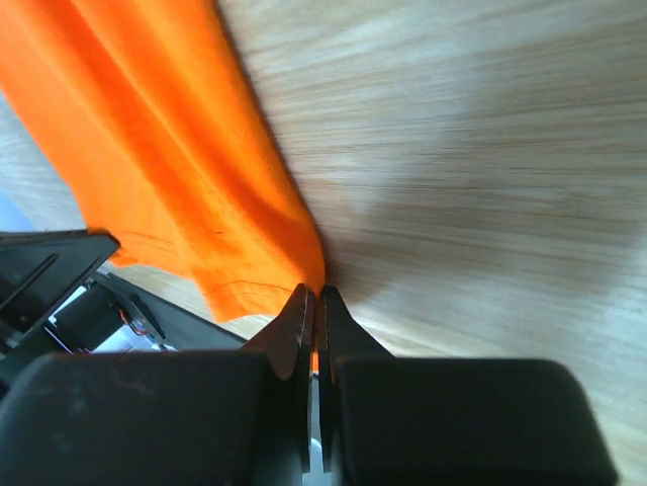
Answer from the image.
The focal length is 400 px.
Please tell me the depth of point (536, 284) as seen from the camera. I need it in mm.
Maybe 92 mm.

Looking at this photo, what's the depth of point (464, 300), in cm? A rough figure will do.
Around 11 cm.

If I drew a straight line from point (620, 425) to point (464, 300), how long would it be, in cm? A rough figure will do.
It comes to 5 cm.

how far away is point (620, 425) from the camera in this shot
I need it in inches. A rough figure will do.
4 in, roughly.

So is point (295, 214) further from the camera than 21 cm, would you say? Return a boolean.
False

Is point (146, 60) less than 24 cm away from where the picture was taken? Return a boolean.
True

